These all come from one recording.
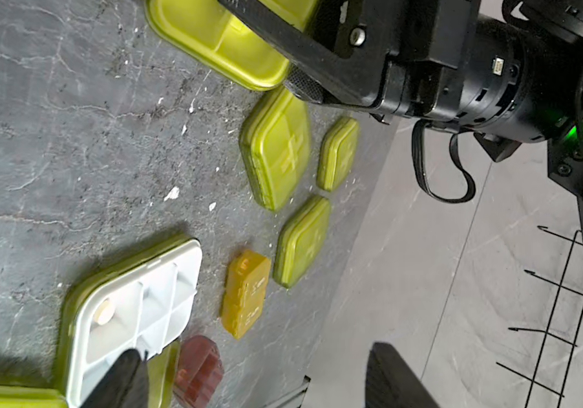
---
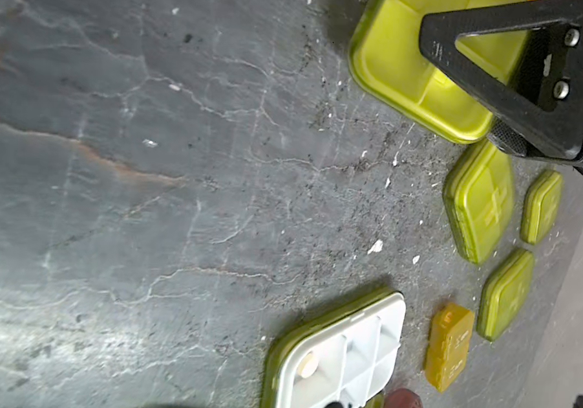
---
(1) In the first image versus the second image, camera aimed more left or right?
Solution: right
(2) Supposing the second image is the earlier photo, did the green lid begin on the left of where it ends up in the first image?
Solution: no
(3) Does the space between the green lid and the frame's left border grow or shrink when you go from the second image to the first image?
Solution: shrink
